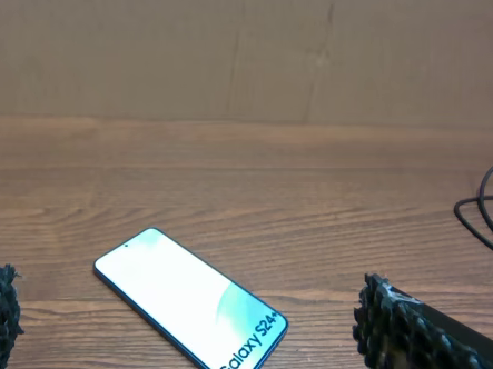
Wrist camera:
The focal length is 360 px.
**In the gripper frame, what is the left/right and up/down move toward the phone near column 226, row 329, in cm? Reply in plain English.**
Aligning the claw with the phone near column 226, row 329 in the gripper frame takes 2.5cm right and 15.4cm down.

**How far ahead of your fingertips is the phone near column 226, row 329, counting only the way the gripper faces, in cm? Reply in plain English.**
For the fingertips to be even with the phone near column 226, row 329, the arm must advance 11.9cm.

